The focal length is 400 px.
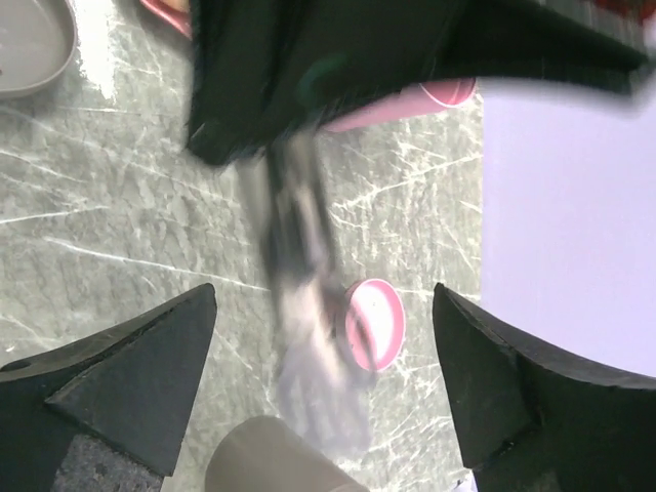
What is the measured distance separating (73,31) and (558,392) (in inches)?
13.72

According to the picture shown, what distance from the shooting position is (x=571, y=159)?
1.867ft

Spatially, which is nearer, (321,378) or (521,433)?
(521,433)

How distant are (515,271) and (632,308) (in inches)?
6.47

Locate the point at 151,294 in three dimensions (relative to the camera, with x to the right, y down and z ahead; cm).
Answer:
(-16.2, 4.5, 35.2)

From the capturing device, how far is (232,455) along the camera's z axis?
389 millimetres

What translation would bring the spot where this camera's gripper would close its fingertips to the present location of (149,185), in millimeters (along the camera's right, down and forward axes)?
(-154, -69, 193)

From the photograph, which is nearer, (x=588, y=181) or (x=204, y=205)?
(x=204, y=205)

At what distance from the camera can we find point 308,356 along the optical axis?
0.47 meters

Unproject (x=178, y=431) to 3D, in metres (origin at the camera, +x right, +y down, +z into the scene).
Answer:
(-0.046, 0.055, 0.117)

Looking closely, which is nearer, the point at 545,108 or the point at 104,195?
the point at 104,195

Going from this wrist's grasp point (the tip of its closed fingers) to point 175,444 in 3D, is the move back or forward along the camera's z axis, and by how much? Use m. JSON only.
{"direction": "back", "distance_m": 0.034}

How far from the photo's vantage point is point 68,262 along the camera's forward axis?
31.0 cm

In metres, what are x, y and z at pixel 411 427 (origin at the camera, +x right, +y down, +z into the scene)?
(0.116, 0.280, 0.611)

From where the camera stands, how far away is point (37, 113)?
29.0 centimetres

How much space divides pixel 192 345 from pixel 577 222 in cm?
59.9

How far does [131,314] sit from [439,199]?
0.43 m

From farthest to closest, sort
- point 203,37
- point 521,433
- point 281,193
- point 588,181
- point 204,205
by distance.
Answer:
point 588,181, point 281,193, point 204,205, point 203,37, point 521,433

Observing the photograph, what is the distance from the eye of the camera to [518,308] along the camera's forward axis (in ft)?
2.15

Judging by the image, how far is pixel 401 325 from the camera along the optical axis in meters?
0.53

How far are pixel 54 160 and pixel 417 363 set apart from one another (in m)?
0.51

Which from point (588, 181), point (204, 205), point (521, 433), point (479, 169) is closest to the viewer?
point (521, 433)

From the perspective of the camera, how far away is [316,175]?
1.486 ft

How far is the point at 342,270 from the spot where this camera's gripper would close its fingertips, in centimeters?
34.3

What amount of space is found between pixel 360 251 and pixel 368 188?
0.08 metres

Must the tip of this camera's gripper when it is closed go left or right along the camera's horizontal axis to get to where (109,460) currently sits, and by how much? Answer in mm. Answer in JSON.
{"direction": "left", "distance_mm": 41}

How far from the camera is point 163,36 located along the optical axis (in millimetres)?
339
